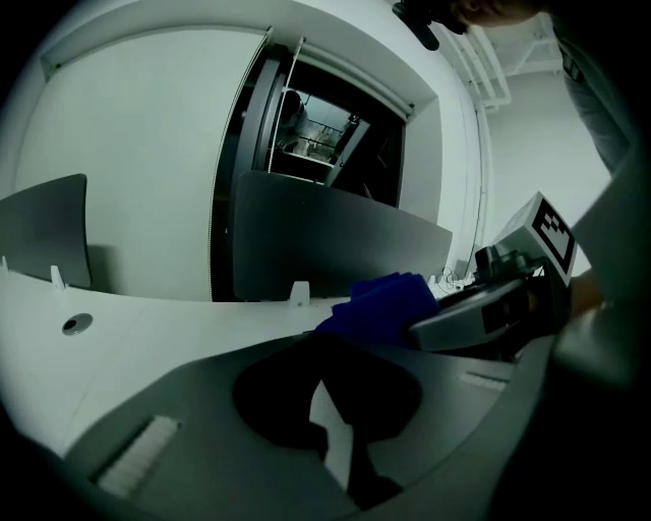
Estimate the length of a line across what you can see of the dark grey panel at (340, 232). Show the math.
Real size ≈ 23.8 cm
Edge pixels: (340, 190), (340, 295)
Size in the image = 295 - 190 = 105 px
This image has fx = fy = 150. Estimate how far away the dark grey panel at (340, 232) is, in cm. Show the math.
Depth = focal length × real size / size in the image = 150 × 23.8 / 105 = 34.0 cm
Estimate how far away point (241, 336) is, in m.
0.209
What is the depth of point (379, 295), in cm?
11.1
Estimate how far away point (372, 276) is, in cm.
39.8
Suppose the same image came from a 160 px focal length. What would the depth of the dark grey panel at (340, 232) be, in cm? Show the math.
Depth = focal length × real size / size in the image = 160 × 23.8 / 105 = 36.3 cm
